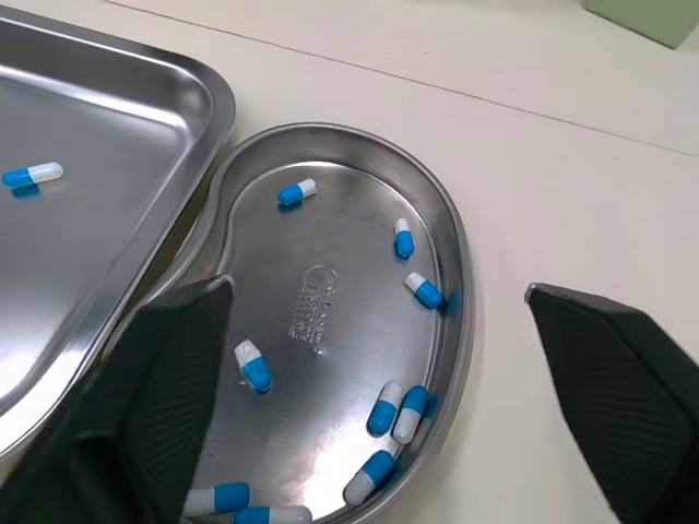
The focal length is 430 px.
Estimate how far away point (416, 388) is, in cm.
16.1
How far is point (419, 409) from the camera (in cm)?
15.5
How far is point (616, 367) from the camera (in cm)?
6.9
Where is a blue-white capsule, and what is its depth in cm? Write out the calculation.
Location: (423, 288)
Edges: (409, 275), (439, 305)
Span in pixels = √((439 − 409)² + (305 − 275)²) = 42 px
True span ≈ 1.9 cm
Depth = focal length × true span ÷ span in pixels = 430 × 1.9 ÷ 42 = 19.5 cm
